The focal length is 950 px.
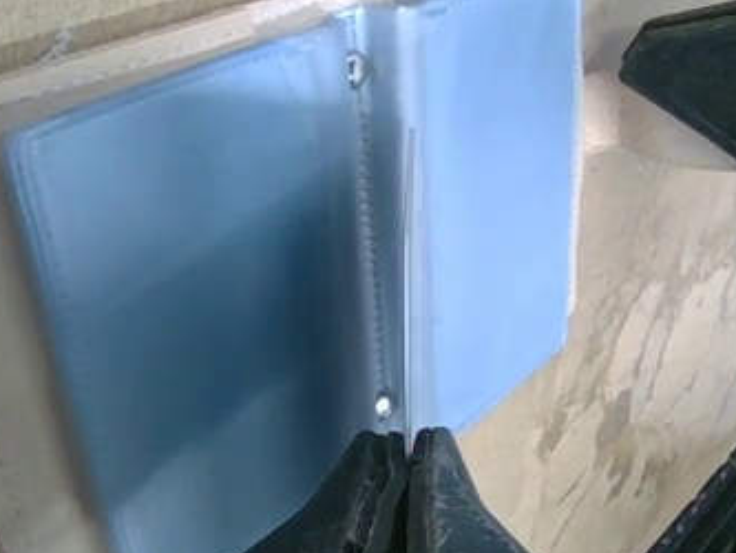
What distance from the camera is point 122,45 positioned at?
0.443 ft

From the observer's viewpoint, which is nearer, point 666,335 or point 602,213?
point 602,213

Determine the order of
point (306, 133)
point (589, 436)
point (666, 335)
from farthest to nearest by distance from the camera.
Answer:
point (666, 335) → point (589, 436) → point (306, 133)

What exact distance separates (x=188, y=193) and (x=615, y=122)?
147 millimetres

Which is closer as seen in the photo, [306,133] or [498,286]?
[306,133]

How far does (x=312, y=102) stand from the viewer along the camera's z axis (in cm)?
16.0

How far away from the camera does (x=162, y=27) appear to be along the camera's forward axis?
0.140 meters

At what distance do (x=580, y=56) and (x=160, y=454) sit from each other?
0.126 m

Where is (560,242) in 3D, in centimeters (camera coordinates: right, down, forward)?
(4.6, -0.8, 22.4)

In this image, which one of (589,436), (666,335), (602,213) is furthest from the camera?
(666,335)

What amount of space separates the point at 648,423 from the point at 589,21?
167 millimetres

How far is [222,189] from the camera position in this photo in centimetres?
15.1

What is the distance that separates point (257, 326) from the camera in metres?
0.165

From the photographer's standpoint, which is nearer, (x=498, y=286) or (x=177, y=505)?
(x=177, y=505)

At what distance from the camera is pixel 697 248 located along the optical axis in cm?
33.0

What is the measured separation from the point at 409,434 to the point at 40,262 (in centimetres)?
9.2

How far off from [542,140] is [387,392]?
6.4 cm

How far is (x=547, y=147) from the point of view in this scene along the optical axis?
0.208 meters

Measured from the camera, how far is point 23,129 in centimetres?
12.5

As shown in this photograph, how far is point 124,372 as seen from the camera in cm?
14.6

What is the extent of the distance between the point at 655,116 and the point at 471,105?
8.3 cm

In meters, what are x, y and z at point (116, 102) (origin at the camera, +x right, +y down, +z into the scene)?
(-0.034, -0.024, 0.133)

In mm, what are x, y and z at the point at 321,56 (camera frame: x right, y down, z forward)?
(-7, -36, 160)
